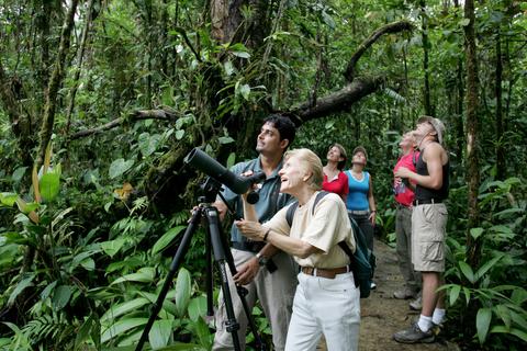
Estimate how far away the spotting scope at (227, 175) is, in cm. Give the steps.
Opposite edges: (186, 155), (258, 183)
Actual size ≈ 37.1 cm
Apparent size = √((258 − 186)² + (183 − 155)²) = 77 px
Focal length ≈ 400 px
Depth = focal length × actual size / apparent size = 400 × 37.1 / 77 = 192.7 cm
